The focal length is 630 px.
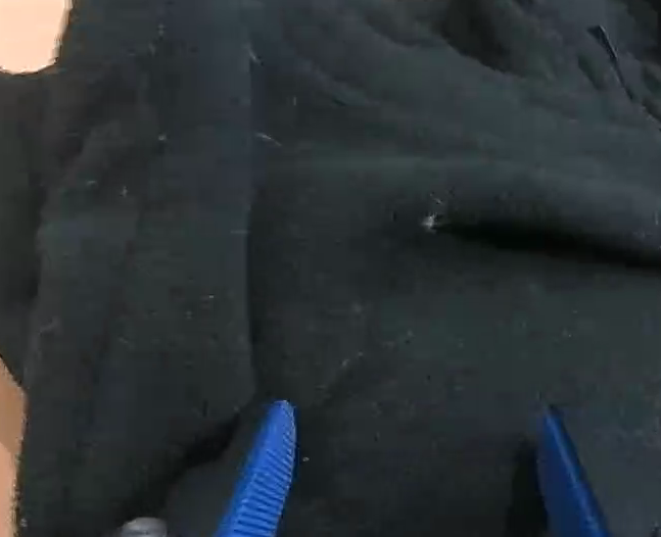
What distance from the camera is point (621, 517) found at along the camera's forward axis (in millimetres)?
77

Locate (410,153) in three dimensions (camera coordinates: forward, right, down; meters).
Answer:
(0.153, 0.019, -0.028)

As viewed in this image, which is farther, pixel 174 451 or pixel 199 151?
pixel 199 151

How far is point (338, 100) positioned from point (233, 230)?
0.06 m

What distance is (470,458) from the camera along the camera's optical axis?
117 mm

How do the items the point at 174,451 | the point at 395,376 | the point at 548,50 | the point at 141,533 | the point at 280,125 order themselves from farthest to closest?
the point at 548,50, the point at 280,125, the point at 395,376, the point at 174,451, the point at 141,533

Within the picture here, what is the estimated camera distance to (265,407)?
0.11 meters

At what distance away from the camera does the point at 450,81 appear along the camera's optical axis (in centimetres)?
17.5

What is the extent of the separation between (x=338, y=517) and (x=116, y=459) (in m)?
0.04

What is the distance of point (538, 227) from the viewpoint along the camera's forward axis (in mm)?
148

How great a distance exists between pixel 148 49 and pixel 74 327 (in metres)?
0.07

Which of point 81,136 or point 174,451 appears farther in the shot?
point 81,136

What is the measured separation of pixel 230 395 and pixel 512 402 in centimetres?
5.7

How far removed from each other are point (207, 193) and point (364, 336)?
1.66 inches

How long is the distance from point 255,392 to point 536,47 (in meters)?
0.15

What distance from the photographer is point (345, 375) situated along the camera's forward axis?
0.12m

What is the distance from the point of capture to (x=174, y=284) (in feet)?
0.37

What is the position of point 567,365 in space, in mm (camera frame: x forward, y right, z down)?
(132, 52, 22)

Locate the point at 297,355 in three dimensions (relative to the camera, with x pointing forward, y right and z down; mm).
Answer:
(123, -7, 17)

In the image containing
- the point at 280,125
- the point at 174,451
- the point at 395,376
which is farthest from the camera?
the point at 280,125

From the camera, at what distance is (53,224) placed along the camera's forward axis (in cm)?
11.6

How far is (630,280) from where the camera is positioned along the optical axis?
151 mm

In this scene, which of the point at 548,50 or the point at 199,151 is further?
the point at 548,50
